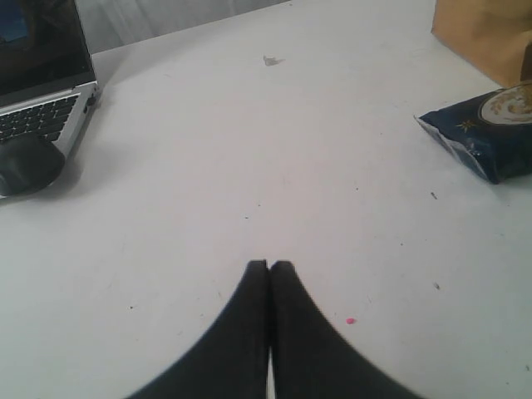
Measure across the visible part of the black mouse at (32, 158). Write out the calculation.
Real span ~ 6.5 cm
Edges: (32, 133), (32, 192)
Apparent span = 192 - 133 = 59 px
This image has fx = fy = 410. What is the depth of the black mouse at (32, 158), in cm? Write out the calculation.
Distance from the camera = focal length * real span / apparent span = 410 * 6.5 / 59 = 45.2 cm
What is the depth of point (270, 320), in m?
0.089
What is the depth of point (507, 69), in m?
0.362
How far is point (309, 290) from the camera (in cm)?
27.1
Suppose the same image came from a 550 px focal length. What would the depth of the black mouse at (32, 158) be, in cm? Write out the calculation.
Distance from the camera = focal length * real span / apparent span = 550 * 6.5 / 59 = 60.6 cm
